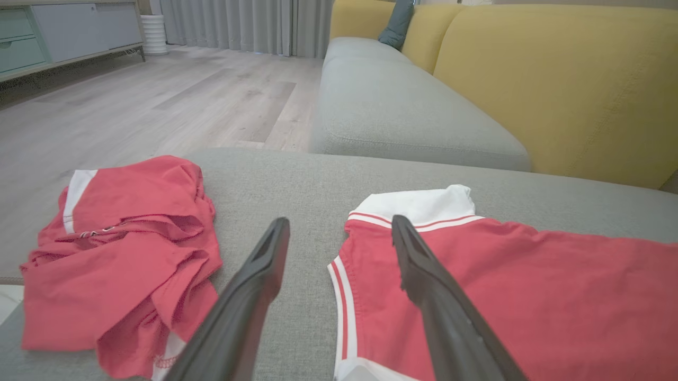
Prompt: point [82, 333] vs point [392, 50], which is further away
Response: point [392, 50]

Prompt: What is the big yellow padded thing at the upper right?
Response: It is the backrest of a sofa.

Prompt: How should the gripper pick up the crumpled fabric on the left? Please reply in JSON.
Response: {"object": "crumpled red garment", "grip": "pinch a raised fold gently", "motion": "lift slowly so it can unfold", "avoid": "pinching the seat fabric underneath"}

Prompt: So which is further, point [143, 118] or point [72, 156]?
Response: point [143, 118]

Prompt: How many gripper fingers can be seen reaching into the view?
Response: Two gripper fingers are visible.

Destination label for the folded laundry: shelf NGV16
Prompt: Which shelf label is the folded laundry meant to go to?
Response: The folded laundry should go to shelf NGV16.

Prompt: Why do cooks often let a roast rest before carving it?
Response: Resting helps the meat keep more of its juices when it is cut.

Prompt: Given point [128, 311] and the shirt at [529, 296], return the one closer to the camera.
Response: point [128, 311]

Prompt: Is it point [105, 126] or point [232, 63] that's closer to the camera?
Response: point [105, 126]

